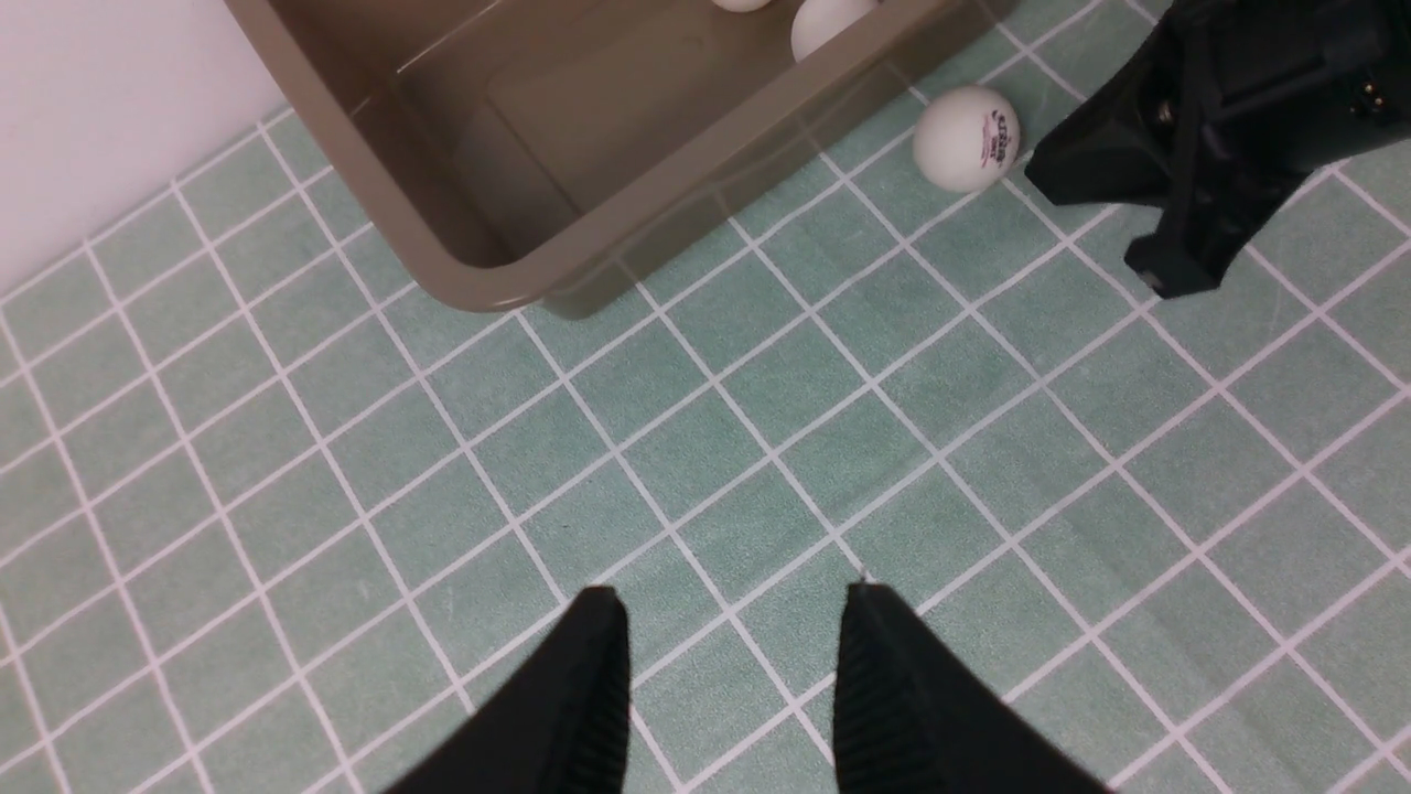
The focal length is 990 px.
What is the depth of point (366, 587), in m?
0.388
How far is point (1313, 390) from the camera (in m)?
0.360
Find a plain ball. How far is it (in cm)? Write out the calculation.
Location: (967, 128)
Edge pixels: (914, 139), (1020, 139)
Span in the image = 1020 − 914 = 106 px
Real span ≈ 4.1 cm
Depth = focal length × real span / span in the image = 990 × 4.1 / 106 = 38.3 cm
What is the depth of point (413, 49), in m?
0.468
